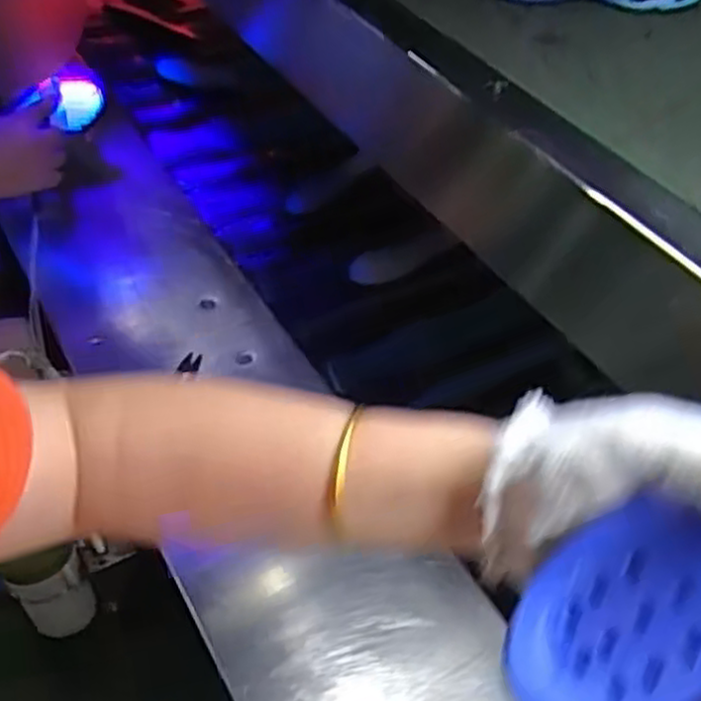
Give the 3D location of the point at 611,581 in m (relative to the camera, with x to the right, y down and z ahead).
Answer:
(0.093, 0.083, 0.264)

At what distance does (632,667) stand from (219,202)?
103.2 cm

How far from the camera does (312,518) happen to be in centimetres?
32.3

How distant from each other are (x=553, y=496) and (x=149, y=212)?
896 mm

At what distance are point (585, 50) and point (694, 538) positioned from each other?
1.319 feet

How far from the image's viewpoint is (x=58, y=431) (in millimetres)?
329

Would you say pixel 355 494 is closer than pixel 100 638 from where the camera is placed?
Yes

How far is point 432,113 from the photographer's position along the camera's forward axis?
0.594 m

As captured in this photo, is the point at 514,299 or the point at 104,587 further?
the point at 514,299

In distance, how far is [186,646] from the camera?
2.768 feet

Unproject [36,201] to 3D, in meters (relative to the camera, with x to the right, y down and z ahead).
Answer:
(-0.406, -0.191, 1.012)

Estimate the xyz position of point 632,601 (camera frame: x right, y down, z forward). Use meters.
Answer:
(0.099, 0.089, 0.260)

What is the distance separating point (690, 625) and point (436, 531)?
0.106m

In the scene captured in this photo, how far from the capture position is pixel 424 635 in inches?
26.32

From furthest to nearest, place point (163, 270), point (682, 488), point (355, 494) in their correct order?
point (163, 270) → point (355, 494) → point (682, 488)

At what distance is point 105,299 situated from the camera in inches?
42.87

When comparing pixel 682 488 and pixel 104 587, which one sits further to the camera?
pixel 104 587

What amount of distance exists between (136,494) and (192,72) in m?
1.193

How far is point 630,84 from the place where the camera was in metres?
0.496

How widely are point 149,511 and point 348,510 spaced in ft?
0.279

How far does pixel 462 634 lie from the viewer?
66.6 centimetres

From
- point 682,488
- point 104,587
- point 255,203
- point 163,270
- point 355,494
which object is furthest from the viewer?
point 255,203

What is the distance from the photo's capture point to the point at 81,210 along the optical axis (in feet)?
3.508
